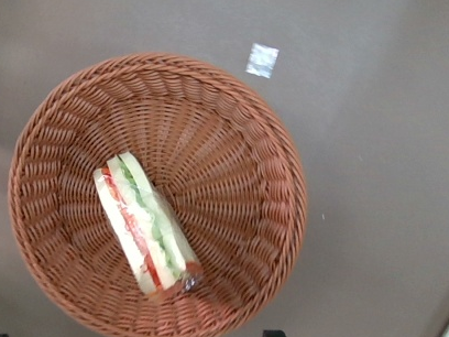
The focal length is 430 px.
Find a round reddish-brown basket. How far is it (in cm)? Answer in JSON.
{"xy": [207, 139], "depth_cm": 44.2}
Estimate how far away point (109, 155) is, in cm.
45.9
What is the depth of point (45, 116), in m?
0.409
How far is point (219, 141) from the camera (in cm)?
44.0
